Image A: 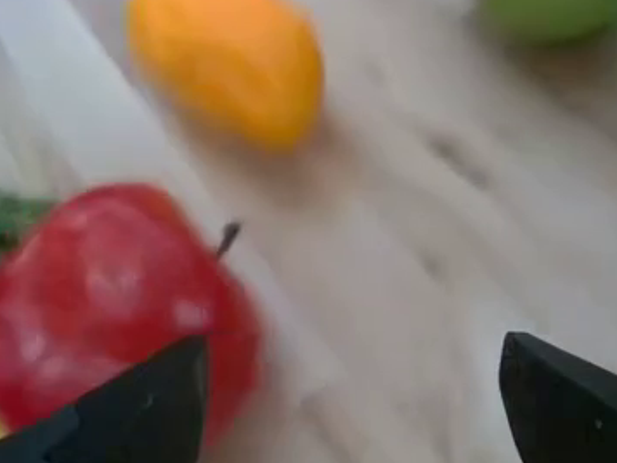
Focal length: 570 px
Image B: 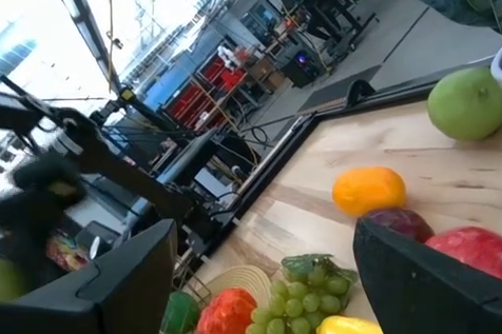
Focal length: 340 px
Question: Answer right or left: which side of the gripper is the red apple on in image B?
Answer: right

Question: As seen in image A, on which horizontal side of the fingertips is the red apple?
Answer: left

